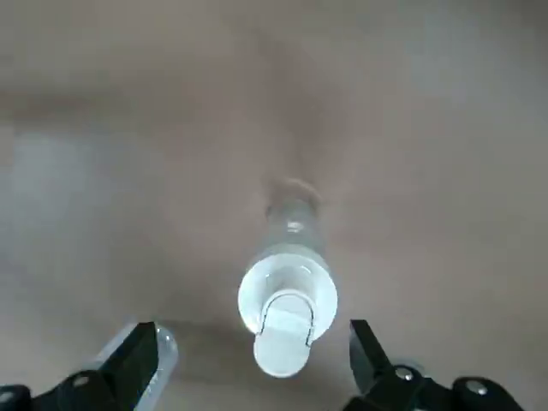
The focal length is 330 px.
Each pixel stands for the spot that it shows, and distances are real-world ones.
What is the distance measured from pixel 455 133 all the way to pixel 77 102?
461 millimetres

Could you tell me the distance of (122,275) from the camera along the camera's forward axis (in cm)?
44.2

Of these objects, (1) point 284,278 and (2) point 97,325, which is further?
(2) point 97,325

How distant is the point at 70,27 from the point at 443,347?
616 mm

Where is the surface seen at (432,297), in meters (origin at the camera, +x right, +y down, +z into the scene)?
(0.203, 0.117, 0.425)

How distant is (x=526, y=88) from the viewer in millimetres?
378

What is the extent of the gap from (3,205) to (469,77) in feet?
1.980

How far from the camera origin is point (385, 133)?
39.5cm

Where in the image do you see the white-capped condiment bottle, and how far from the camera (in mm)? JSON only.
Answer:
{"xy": [288, 295], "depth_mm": 169}

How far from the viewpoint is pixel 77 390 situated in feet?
0.306

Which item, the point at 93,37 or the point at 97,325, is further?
the point at 97,325

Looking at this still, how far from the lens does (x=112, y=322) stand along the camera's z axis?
0.455m

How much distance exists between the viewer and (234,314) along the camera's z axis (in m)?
0.444

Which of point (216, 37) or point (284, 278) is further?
point (216, 37)

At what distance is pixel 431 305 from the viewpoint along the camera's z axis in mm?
427

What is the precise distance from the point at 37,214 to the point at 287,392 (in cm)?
41.5

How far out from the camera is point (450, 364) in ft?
1.440

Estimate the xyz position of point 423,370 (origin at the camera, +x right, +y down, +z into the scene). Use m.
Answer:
(0.199, 0.220, 0.442)
